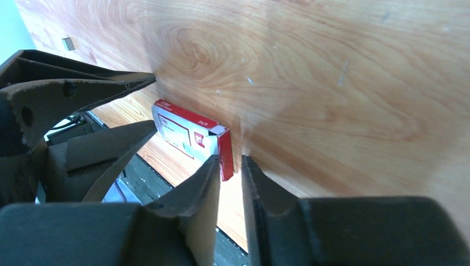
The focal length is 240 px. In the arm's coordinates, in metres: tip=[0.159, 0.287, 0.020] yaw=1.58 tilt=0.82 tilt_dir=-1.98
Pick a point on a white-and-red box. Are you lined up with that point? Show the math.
White-and-red box: at (193, 133)
Spot straight below the gripper: (232, 154)
Error right in the picture ≈ -0.028 m
Error up in the picture ≈ 0.008 m
Picture right, in the arm's axes = (cos(yaw), sin(yaw)) = (cos(1.58), sin(1.58)) = (-0.009, 1.000)
Picture up, in the arm's axes = (-sin(yaw), cos(yaw)) = (-1.000, -0.009)
Move = error right × picture right + error up × picture up = -0.028 × (-0.009, 1.000) + 0.008 × (-1.000, -0.009) = (-0.008, -0.028) m
New position = tip + move = (0.159, 0.287) + (-0.008, -0.028) = (0.151, 0.259) m
Distance to move = √((-0.008)² + (-0.028)²) = 0.029 m
Lined up (within 0.02 m)? 0.029 ≥ 0.02, so no
